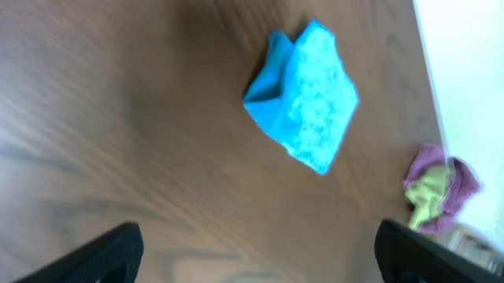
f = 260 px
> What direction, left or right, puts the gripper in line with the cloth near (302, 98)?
right
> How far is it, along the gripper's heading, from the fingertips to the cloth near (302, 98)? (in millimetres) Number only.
211
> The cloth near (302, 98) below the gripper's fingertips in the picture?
no
